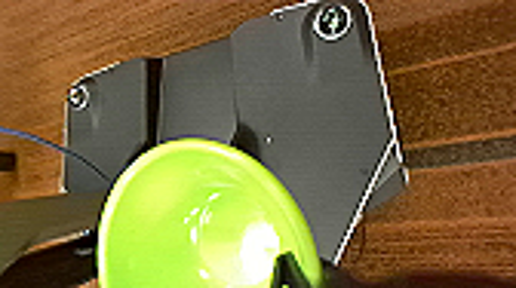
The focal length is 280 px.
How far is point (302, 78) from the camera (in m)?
0.43
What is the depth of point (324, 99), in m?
0.42
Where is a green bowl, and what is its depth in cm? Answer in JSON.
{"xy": [204, 219], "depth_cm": 16.0}
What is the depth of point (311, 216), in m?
0.39
